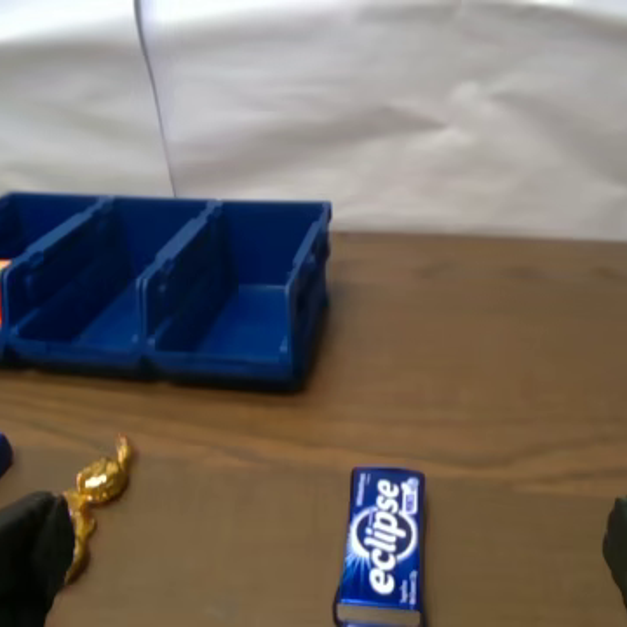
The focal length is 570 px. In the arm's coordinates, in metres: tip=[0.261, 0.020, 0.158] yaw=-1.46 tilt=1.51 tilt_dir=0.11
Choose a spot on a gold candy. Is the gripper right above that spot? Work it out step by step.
Gold candy: at (103, 478)
Going straight down, the gripper lands: below the picture
Offset right in the picture ~ -0.141 m
Offset up in the picture ~ 0.147 m
Picture right, in the arm's axes = (cos(yaw), sin(yaw)) = (cos(-1.46), sin(-1.46)) = (0.111, -0.994)
Picture up, in the arm's axes = (-sin(yaw), cos(yaw)) = (0.994, 0.111)
Move = offset right * picture right + offset up * picture up = -0.141 * (0.111, -0.994) + 0.147 * (0.994, 0.111) = (0.130, 0.156) m
Goal = tip + move = (0.261, 0.020) + (0.130, 0.156) = (0.391, 0.176) m
Length of the move = sqrt(0.130**2 + 0.156**2) = 0.203 m
Lined up (within 0.02 m)? 0.203 >= 0.02, so no
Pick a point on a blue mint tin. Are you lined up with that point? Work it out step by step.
Blue mint tin: at (378, 600)
Going straight down, the gripper lands: below the picture
Offset right in the picture ~ 0.008 m
Offset up in the picture ~ 0.072 m
Picture right, in the arm's axes = (cos(yaw), sin(yaw)) = (cos(-1.46), sin(-1.46)) = (0.111, -0.994)
Picture up, in the arm's axes = (-sin(yaw), cos(yaw)) = (0.994, 0.111)
Move = offset right * picture right + offset up * picture up = 0.008 * (0.111, -0.994) + 0.072 * (0.994, 0.111) = (0.072, 0.000) m
Goal = tip + move = (0.261, 0.020) + (0.072, 0.000) = (0.333, 0.020) m
Length of the move = sqrt(0.072**2 + 0.000**2) = 0.072 m
Lined up (within 0.02 m)? 0.072 >= 0.02, so no
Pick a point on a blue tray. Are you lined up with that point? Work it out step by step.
Blue tray: at (159, 286)
Going straight down, the gripper lands: below the picture
Offset right in the picture ~ -0.132 m
Offset up in the picture ~ 0.261 m
Picture right, in the arm's axes = (cos(yaw), sin(yaw)) = (cos(-1.46), sin(-1.46)) = (0.111, -0.994)
Picture up, in the arm's axes = (-sin(yaw), cos(yaw)) = (0.994, 0.111)
Move = offset right * picture right + offset up * picture up = -0.132 * (0.111, -0.994) + 0.261 * (0.994, 0.111) = (0.245, 0.160) m
Goal = tip + move = (0.261, 0.020) + (0.245, 0.160) = (0.506, 0.180) m
Length of the move = sqrt(0.245**2 + 0.160**2) = 0.293 m
Lined up (within 0.02 m)? 0.293 >= 0.02, so no
